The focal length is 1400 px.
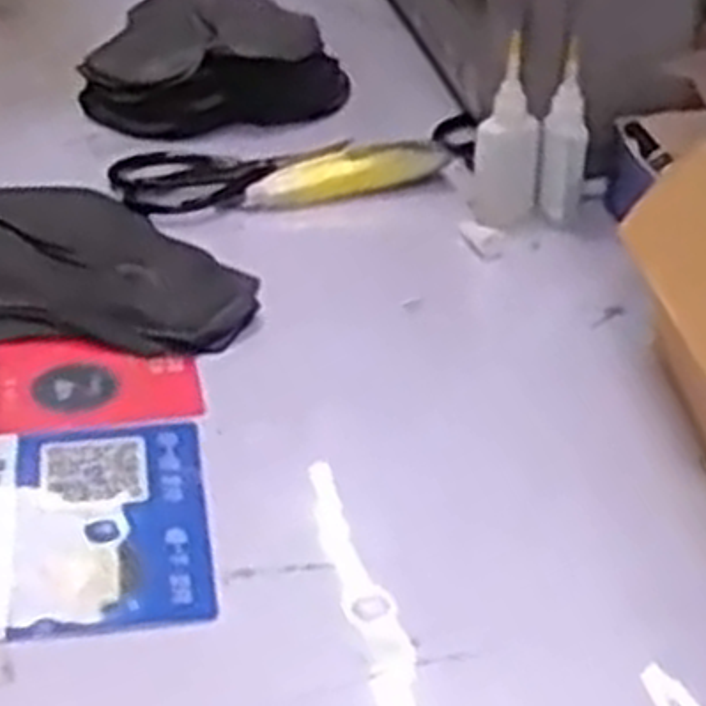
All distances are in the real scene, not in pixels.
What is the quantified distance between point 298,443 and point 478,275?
0.219 meters

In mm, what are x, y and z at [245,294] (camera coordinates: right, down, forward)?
(-69, -37, 888)

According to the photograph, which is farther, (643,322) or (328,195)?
(328,195)

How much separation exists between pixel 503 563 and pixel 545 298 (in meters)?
0.253

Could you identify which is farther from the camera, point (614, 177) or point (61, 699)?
point (614, 177)

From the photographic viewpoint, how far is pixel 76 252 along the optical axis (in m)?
0.930

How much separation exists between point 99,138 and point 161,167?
99 millimetres

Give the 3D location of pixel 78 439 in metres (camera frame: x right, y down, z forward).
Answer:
(-0.152, 0.048, 0.779)

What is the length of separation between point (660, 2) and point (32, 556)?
58.3cm

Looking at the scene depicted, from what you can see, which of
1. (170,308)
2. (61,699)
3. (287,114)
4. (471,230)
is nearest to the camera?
(61,699)

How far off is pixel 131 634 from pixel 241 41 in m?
0.617

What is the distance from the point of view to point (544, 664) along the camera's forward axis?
25.52 inches

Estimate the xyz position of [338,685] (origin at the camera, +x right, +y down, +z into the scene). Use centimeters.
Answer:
(-0.6, 14.7, 63.3)

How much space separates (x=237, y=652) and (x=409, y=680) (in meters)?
0.079

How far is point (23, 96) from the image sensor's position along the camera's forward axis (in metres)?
1.192

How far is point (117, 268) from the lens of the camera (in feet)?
2.951

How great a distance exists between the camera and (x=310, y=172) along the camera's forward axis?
102.4 centimetres

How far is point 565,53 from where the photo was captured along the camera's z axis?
93.5 cm

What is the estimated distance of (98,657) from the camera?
2.138 ft

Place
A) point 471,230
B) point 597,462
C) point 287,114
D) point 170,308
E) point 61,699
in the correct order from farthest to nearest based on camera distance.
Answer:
1. point 287,114
2. point 471,230
3. point 170,308
4. point 597,462
5. point 61,699

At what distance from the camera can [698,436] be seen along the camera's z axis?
2.611 feet

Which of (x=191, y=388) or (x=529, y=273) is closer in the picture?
(x=191, y=388)

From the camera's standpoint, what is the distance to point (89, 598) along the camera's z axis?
68.2cm
